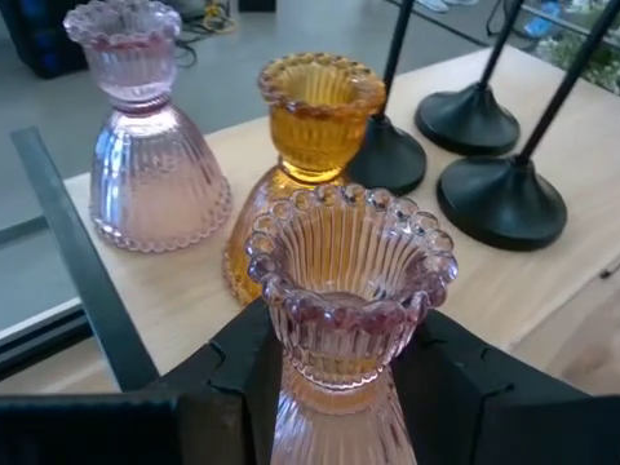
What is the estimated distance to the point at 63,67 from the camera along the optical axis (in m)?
2.15

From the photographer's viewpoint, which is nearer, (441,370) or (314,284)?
(441,370)

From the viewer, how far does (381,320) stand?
72 millimetres

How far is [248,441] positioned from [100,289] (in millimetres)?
97

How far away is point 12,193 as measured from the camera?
1.56 m

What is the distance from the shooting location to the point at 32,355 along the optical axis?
0.916ft

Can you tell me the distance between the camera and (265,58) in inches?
98.60

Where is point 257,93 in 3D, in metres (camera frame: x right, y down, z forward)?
(-0.283, -0.742, 2.233)

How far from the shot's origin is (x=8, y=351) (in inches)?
10.82

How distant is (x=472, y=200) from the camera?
0.22 m

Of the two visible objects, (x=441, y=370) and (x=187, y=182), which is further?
(x=187, y=182)

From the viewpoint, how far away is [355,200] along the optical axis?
0.305ft

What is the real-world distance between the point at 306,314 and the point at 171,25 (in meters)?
0.13

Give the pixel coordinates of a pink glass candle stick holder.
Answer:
(348, 277)

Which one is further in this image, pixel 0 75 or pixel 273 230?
pixel 0 75

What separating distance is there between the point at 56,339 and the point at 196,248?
0.545ft

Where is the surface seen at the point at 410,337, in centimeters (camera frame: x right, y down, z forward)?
(2.0, 2.1, 8.3)

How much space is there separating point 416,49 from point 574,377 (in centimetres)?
281.6
